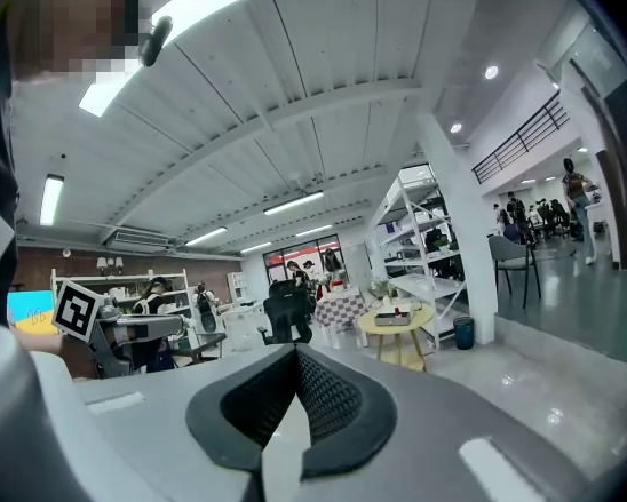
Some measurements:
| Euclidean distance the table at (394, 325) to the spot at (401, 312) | 0.10 meters |
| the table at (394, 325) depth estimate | 1.09 meters |
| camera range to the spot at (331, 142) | 2.32 meters |
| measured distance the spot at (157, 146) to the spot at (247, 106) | 1.13 meters |
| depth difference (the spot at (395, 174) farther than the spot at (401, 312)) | 2.07 meters |
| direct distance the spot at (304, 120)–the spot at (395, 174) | 2.20 meters |
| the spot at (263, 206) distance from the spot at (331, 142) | 1.97 meters |
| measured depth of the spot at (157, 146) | 1.36 meters |
